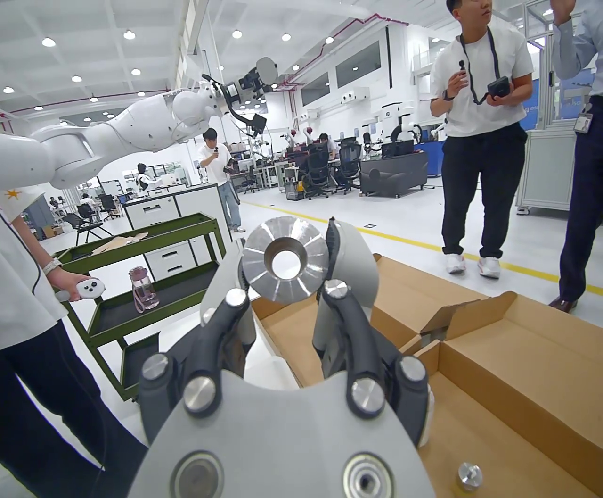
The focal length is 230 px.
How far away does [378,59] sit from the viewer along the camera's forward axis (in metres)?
5.09

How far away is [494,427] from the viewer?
0.905 feet

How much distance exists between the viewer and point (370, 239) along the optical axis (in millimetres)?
2244

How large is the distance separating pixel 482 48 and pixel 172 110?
137.6 cm

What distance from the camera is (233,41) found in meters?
4.73

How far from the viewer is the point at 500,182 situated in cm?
114.6

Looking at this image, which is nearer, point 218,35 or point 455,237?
point 455,237

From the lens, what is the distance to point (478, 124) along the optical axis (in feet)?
3.54

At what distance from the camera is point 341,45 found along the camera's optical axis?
17.670ft

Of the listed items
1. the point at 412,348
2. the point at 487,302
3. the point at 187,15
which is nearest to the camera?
the point at 412,348

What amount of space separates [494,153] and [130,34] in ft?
19.97

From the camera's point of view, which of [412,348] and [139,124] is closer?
[412,348]

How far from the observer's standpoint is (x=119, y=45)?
13.466 ft

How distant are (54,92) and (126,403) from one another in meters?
7.73

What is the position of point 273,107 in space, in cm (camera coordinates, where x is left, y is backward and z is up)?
(54.1, -620.1, 371.0)

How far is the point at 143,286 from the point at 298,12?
5686mm

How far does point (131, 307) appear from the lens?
1.13 meters

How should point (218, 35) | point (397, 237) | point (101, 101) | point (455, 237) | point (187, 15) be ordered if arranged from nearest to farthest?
1. point (455, 237)
2. point (397, 237)
3. point (187, 15)
4. point (218, 35)
5. point (101, 101)

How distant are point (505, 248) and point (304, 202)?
3.22m

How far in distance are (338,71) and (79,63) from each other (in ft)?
19.54

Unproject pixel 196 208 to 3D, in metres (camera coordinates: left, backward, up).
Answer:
(0.860, -1.991, 0.283)

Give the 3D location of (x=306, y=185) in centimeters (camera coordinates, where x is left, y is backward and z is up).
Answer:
(-26.6, -454.0, 111.8)

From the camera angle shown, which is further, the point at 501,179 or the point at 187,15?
the point at 187,15
